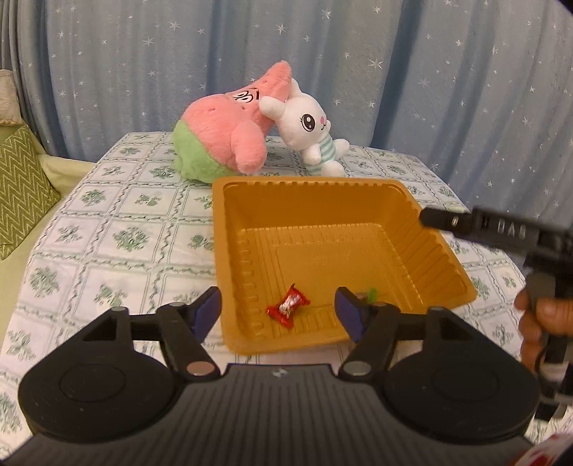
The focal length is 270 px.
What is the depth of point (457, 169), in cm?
73.1
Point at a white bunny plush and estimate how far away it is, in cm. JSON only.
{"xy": [301, 122], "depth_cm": 40.1}
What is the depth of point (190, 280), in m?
0.28
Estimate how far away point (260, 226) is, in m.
0.35
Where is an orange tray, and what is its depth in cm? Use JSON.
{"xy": [321, 235], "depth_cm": 36.1}
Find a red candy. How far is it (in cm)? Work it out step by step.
Pixel: (281, 313)
Endpoints: (276, 320), (303, 295)
Span in the image = √((303 - 276)² + (320 - 295)²) = 37 px
Real span ≈ 3.7 cm
Distance from the camera = focal length × real span / span in the image = 270 × 3.7 / 37 = 27.0 cm
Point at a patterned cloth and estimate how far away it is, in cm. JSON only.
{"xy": [130, 240], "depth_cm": 30.6}
